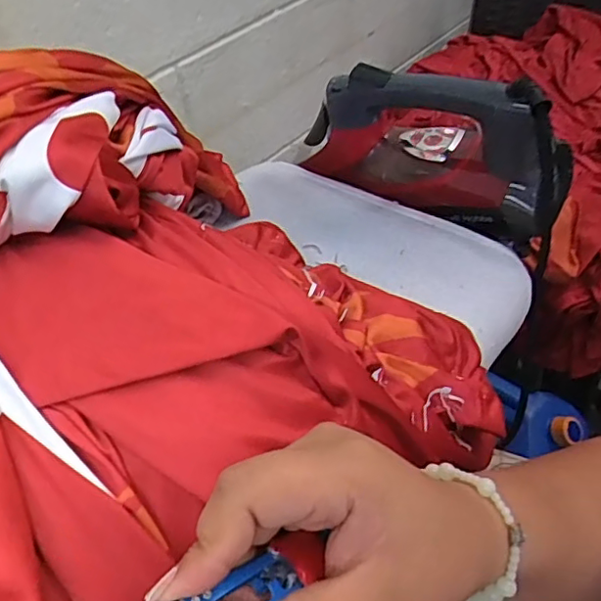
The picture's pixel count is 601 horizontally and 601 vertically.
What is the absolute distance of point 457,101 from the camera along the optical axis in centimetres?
51.5

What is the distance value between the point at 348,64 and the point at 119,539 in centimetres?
94.1

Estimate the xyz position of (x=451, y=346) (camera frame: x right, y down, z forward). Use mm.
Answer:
(108, 33, 427)

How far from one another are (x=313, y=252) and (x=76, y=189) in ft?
0.843

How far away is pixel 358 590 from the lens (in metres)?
0.191

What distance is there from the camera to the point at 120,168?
0.345 meters

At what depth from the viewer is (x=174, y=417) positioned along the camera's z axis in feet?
0.899

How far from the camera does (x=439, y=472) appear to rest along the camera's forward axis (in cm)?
27.3

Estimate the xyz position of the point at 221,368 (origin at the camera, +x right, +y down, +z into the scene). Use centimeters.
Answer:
(-3.8, 3.3, 28.7)

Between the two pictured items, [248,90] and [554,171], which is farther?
[248,90]

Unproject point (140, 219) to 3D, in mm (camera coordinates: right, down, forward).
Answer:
(-95, -48, 354)

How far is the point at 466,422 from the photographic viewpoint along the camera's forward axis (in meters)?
0.392

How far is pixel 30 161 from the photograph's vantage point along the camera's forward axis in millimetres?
286

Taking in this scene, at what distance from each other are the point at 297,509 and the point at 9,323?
173 mm

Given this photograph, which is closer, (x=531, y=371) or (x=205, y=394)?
(x=205, y=394)

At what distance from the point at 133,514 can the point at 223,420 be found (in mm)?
56

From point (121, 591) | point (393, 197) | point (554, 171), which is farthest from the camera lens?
point (393, 197)

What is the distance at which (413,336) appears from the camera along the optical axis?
0.411 m

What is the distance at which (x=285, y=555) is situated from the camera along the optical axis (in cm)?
20.9

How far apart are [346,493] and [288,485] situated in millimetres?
19

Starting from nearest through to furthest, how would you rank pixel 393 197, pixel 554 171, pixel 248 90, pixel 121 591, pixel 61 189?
pixel 121 591
pixel 61 189
pixel 554 171
pixel 393 197
pixel 248 90

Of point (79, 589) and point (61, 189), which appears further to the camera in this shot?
point (61, 189)
